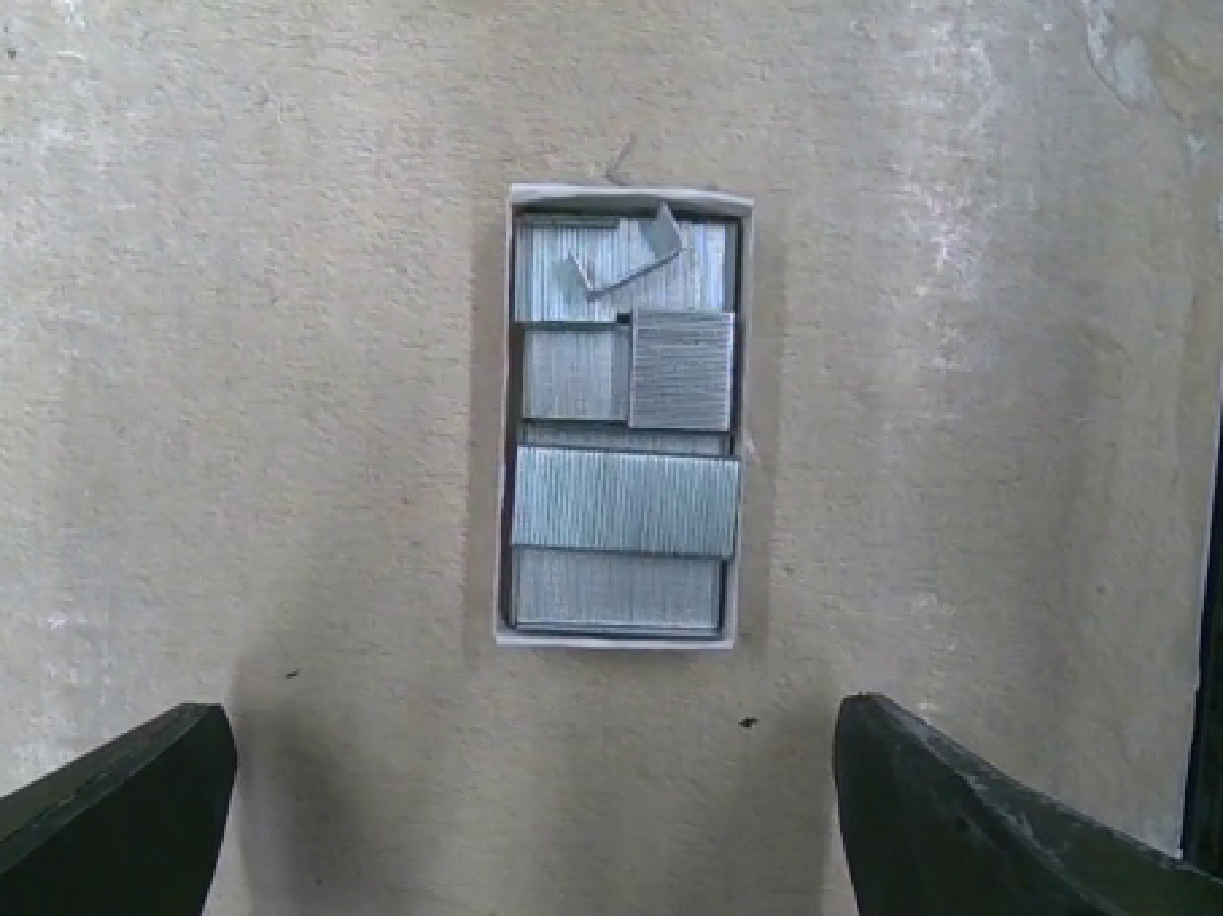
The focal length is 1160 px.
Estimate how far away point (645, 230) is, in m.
0.14
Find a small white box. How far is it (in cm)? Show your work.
Location: (707, 281)
Edges: (501, 414), (743, 421)
Apparent size = √((743 − 501)² + (421 − 414)²) = 242 px
True size ≈ 3.0 cm
Depth = focal length × true size ÷ apparent size = 1160 × 3.0 ÷ 242 = 14.4 cm
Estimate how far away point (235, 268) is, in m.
0.15
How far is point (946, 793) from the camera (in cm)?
10.8
